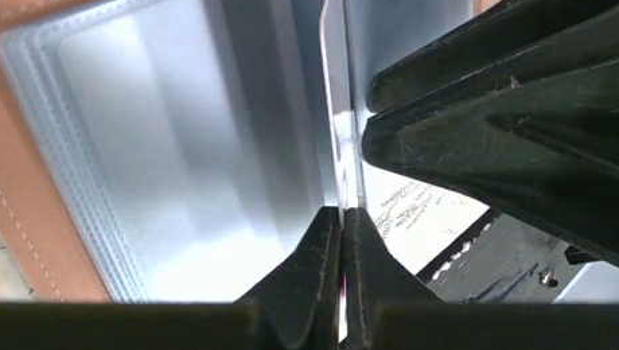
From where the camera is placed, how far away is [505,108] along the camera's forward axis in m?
0.13

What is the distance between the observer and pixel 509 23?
14.7 cm

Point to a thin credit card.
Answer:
(330,66)

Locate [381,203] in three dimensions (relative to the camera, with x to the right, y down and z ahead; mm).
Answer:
(27, 10, 214)

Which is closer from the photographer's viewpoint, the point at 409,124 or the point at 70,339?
the point at 70,339

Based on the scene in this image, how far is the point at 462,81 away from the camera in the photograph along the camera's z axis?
134 millimetres

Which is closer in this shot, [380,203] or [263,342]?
[263,342]

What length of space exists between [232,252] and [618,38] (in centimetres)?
10.8

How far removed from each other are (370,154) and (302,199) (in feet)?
0.10

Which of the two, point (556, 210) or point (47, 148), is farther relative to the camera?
point (556, 210)

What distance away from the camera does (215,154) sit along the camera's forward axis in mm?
144

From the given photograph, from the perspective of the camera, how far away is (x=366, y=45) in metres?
0.17

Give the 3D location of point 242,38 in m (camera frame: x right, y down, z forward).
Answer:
(-0.015, -0.032, 0.135)

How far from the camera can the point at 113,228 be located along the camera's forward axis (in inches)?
5.37

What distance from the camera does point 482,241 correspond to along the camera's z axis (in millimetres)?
278

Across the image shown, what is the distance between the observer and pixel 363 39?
0.16 m

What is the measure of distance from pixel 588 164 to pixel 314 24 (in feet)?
0.25

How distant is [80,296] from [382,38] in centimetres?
10.6
